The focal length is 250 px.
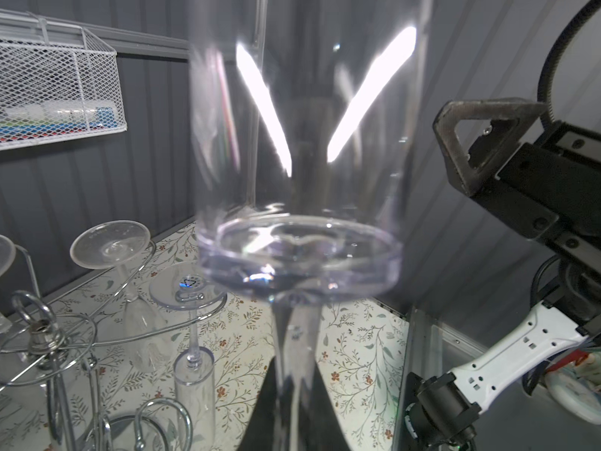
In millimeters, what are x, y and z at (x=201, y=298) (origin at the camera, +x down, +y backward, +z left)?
(64, -232, 93)

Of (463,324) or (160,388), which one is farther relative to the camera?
(463,324)

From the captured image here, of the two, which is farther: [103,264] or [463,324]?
[463,324]

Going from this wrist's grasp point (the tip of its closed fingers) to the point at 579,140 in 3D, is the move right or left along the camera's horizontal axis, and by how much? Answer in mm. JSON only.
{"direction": "right", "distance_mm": 179}

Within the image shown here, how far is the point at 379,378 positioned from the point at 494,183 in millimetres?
517

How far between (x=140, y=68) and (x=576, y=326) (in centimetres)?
87.1

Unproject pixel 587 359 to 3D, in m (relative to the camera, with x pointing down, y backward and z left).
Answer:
(0.333, -0.699, -0.763)

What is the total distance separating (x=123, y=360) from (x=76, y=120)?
15.65 inches

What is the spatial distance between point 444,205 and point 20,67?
77.8 centimetres

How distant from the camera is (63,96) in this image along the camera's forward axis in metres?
0.346

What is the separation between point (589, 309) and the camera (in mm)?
384

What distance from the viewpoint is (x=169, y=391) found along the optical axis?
1.462ft

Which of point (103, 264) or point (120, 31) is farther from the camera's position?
point (120, 31)

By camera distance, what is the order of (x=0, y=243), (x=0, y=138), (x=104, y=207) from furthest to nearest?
(x=104, y=207), (x=0, y=138), (x=0, y=243)

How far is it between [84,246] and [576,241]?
39.7 centimetres

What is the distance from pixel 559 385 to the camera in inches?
25.82

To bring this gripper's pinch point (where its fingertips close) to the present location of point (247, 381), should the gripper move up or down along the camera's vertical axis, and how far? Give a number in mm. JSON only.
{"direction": "down", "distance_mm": 236}

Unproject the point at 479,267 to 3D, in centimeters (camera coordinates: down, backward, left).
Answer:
(9.9, -64.5, -44.4)

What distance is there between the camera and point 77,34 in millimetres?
383

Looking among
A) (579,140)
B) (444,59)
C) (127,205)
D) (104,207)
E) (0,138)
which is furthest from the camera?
(127,205)

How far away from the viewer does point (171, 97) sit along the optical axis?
23.65 inches

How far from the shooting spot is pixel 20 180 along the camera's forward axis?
413mm

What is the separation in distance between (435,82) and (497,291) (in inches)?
19.55

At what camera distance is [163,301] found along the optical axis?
0.220m

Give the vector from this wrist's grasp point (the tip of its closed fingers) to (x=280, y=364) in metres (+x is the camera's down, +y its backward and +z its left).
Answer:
(-0.009, 0.013, 0.002)

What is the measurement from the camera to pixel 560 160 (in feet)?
0.542

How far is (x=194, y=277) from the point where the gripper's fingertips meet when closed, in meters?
0.182
